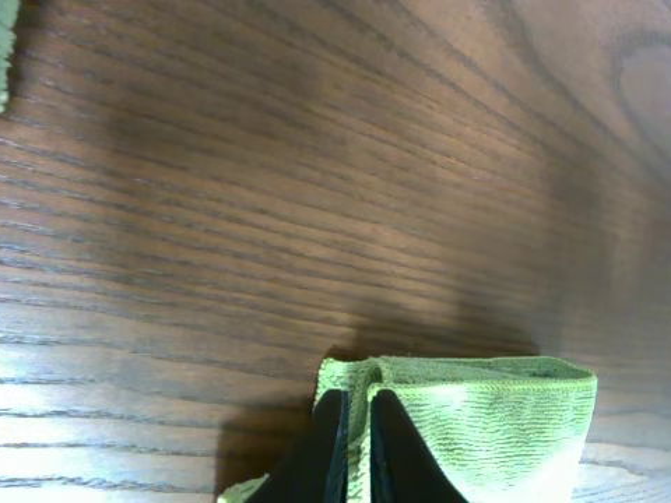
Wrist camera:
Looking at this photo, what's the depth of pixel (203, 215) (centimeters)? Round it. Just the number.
15

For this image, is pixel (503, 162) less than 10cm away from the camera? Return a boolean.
false

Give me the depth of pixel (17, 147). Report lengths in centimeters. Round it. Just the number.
12

